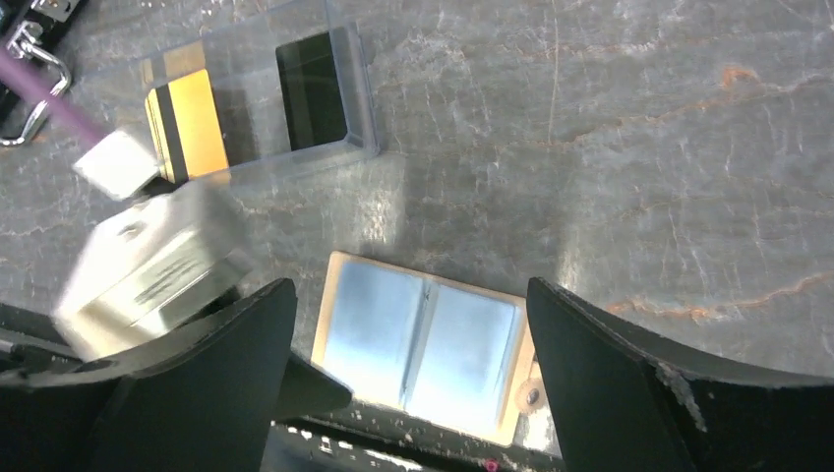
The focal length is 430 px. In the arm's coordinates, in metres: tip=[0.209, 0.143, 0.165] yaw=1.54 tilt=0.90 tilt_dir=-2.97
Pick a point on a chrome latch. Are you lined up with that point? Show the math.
Chrome latch: at (25, 48)
Going straight down, the gripper lands at: (468, 259)
Gap right in the image ≈ -0.370 m
Gap up in the image ≈ 0.176 m
Image right, in the arm's axes = (cos(yaw), sin(yaw)) = (cos(1.54), sin(1.54)) = (0.031, 1.000)
Image up, in the arm's axes = (-sin(yaw), cos(yaw)) = (-1.000, 0.031)
Move = gap right × image right + gap up × image up = -0.370 × (0.031, 1.000) + 0.176 × (-1.000, 0.031) = (-0.187, -0.365) m
Goal = tip + move = (0.209, 0.143) + (-0.187, -0.365) = (0.022, -0.222) m
Distance to move = √((-0.187)² + (-0.365)²) = 0.410 m
Lined up (within 0.02 m)? 0.410 ≥ 0.02, so no
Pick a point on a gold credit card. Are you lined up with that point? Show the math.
Gold credit card: at (181, 108)
Going straight down, the gripper lands at: (468, 259)
Gap right in the image ≈ -0.215 m
Gap up in the image ≈ 0.113 m
Image right, in the arm's axes = (cos(yaw), sin(yaw)) = (cos(1.54), sin(1.54)) = (0.031, 1.000)
Image up, in the arm's axes = (-sin(yaw), cos(yaw)) = (-1.000, 0.031)
Move = gap right × image right + gap up × image up = -0.215 × (0.031, 1.000) + 0.113 × (-1.000, 0.031) = (-0.120, -0.211) m
Goal = tip + move = (0.209, 0.143) + (-0.120, -0.211) = (0.089, -0.068) m
Distance to move = √((-0.120)² + (-0.211)²) = 0.243 m
Lined up (within 0.02 m)? 0.243 ≥ 0.02, so no
